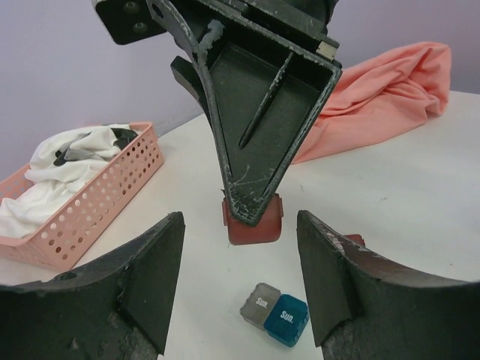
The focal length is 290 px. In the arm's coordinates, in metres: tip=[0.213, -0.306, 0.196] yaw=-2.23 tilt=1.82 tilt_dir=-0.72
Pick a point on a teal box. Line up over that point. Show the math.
Teal box: pixel (285, 320)
Where the gripper would land: (239, 217)
Offset right in the image ≈ 0.003 m
Offset up in the image ≈ 0.029 m (measured in the arm's xy plane; from this camera angle, the point appears below the landing spot)
Image right, in the arm's axes = (cos(yaw), sin(yaw)) = (cos(-2.23), sin(-2.23)) = (-0.612, -0.790)
Image up, in the arm's axes = (-sin(yaw), cos(yaw)) = (0.790, -0.612)
Move = offset right * image right + offset up * image up = 0.003 * (-0.612, -0.790) + 0.029 * (0.790, -0.612) = (0.021, -0.020) m
New position = tip + move = (0.213, -0.306) + (0.021, -0.020) = (0.234, -0.326) m
Length of the move = sqrt(0.021^2 + (-0.020)^2) = 0.029 m
Lined up to begin with (within 0.02 m)? 0.029 >= 0.02, so no
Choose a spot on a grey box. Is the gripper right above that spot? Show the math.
Grey box: pixel (260, 304)
Where the gripper would land: (239, 217)
Offset right in the image ≈ -0.019 m (measured in the arm's xy plane; from this camera angle, the point appears right of the landing spot)
Offset up in the image ≈ 0.047 m (measured in the arm's xy plane; from this camera angle, the point appears below the landing spot)
Image right, in the arm's axes = (cos(yaw), sin(yaw)) = (cos(-2.23), sin(-2.23)) = (-0.612, -0.790)
Image up, in the arm's axes = (-sin(yaw), cos(yaw)) = (0.790, -0.612)
Move = offset right * image right + offset up * image up = -0.019 * (-0.612, -0.790) + 0.047 * (0.790, -0.612) = (0.049, -0.014) m
New position = tip + move = (0.213, -0.306) + (0.049, -0.014) = (0.262, -0.320) m
Length of the move = sqrt(0.049^2 + (-0.014)^2) = 0.051 m
Lined up (within 0.02 m)? 0.051 >= 0.02, so no
